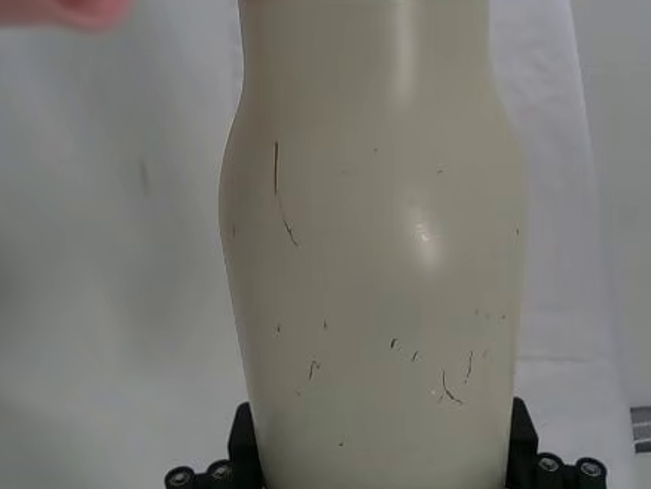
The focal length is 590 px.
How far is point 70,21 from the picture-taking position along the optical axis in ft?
0.367

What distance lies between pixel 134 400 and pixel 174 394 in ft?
0.148

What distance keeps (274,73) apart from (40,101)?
0.564ft

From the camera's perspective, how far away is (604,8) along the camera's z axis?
57.0 cm

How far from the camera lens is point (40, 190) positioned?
23.5cm

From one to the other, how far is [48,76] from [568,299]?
1.371 feet

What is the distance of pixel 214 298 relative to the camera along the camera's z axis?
0.409m

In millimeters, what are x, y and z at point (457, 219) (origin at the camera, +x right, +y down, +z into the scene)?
(25, -5, 111)

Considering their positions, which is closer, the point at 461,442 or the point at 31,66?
the point at 461,442

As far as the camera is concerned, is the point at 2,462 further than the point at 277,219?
Yes

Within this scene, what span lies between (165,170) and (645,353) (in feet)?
1.876

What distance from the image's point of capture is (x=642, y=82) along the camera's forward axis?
22.94 inches

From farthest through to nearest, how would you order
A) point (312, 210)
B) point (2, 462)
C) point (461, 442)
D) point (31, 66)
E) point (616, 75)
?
point (616, 75), point (31, 66), point (2, 462), point (461, 442), point (312, 210)

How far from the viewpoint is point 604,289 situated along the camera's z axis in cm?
48.6

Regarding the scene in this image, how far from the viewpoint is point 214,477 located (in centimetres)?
15.2

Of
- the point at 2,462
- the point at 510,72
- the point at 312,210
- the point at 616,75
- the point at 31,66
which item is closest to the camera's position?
the point at 312,210

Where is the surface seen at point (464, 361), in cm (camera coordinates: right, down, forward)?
(3.0, 2.5, 12.6)

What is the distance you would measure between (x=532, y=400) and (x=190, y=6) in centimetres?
40.7

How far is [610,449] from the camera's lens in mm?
473

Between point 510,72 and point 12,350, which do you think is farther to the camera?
point 510,72

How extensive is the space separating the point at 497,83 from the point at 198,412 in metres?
0.371

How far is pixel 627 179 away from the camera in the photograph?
60.8cm

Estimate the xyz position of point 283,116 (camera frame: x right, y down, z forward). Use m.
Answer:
(-0.008, -0.024, 0.108)
